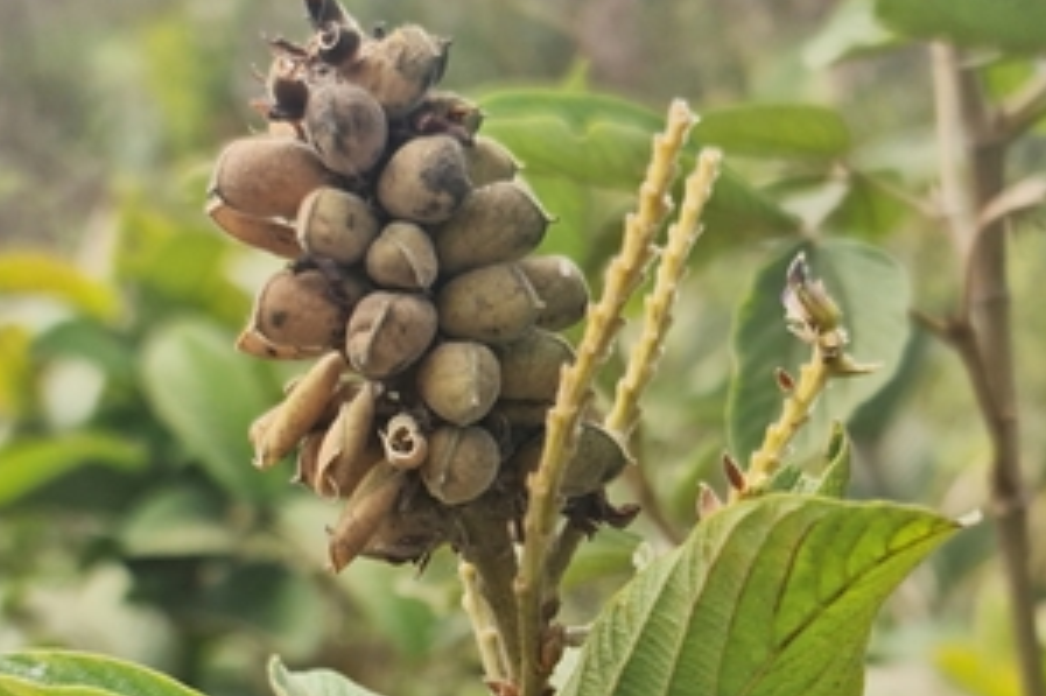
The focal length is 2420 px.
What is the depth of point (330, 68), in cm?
25.6
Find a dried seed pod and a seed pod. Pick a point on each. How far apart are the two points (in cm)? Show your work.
Dried seed pod: at (267, 176), depth: about 25.5 cm
Seed pod: at (299, 410), depth: about 25.8 cm
Difference across the image: about 2.4 cm
Depth difference = 25.8 - 25.5 = 0.3 cm
Distance = sqrt(difference across the image^2 + depth difference^2) = sqrt(2.4^2 + 0.3^2) = 2.4 cm
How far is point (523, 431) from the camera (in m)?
0.259
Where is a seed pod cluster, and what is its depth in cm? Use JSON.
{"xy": [400, 288], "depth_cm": 25.2}
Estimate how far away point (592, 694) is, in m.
0.239
